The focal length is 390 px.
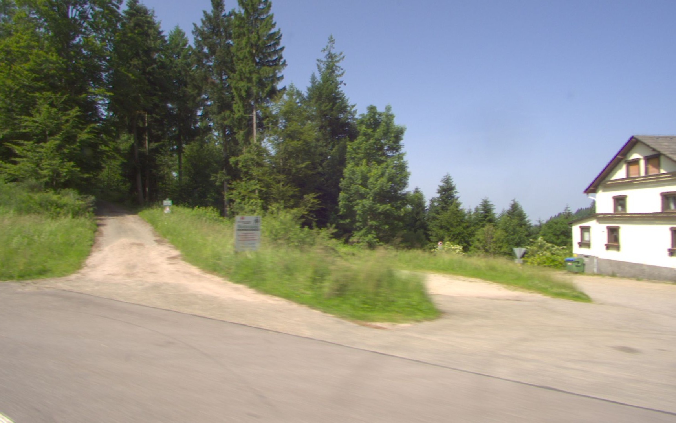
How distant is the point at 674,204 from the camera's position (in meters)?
27.8

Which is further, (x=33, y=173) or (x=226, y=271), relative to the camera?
(x=33, y=173)

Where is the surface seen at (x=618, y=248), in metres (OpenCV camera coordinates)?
(22.92, 2.88, 32.35)

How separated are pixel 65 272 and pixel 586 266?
39807 millimetres

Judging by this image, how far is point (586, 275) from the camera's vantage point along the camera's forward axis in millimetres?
34988

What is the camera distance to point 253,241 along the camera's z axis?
13406 mm

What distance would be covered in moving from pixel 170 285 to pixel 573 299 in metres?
18.4

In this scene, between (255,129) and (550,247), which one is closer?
(255,129)

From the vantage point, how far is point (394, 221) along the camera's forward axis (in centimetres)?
3365

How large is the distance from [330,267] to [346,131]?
1950 inches

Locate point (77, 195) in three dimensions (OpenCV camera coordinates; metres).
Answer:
(-18.93, -1.12, 27.39)

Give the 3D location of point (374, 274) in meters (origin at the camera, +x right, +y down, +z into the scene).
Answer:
(0.76, 1.28, 8.22)

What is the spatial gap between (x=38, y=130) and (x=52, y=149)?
8.13ft

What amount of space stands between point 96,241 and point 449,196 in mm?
57792

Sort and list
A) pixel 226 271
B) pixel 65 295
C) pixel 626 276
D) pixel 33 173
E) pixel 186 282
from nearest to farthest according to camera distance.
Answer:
pixel 65 295 < pixel 186 282 < pixel 226 271 < pixel 33 173 < pixel 626 276

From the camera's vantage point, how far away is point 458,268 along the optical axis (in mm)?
27237

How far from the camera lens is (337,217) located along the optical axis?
1464 inches

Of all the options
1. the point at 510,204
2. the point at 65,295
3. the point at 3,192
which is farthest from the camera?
the point at 510,204

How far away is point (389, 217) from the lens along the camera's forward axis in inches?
1476

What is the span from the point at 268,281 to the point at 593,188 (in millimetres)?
34878

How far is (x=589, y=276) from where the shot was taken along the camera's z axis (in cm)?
3413

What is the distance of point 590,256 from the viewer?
3566cm

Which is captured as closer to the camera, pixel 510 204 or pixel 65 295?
pixel 65 295
